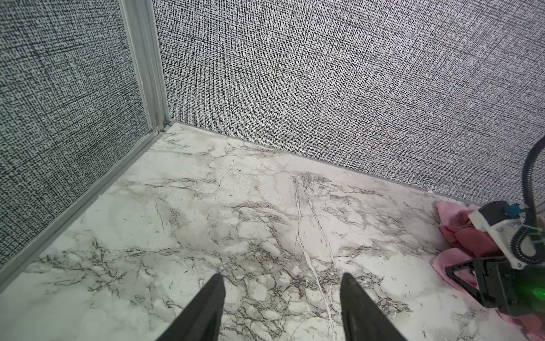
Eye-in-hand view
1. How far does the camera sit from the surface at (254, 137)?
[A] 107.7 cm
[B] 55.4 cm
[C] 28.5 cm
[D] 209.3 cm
B
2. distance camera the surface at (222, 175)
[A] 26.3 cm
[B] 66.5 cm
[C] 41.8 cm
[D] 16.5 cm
C
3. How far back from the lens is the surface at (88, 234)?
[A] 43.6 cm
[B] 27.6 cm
B
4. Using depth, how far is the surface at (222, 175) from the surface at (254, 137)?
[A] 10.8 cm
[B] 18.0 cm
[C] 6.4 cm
B
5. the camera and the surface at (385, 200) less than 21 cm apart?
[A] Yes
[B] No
B
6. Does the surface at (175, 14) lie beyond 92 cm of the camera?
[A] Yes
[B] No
B
